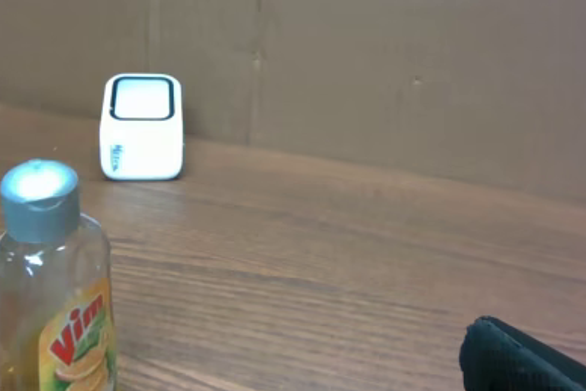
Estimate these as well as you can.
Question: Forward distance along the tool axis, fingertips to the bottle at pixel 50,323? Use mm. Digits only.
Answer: 94

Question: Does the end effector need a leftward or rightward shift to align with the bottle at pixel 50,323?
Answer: left

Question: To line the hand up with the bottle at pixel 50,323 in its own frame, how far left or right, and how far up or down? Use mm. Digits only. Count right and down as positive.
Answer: -80, 84

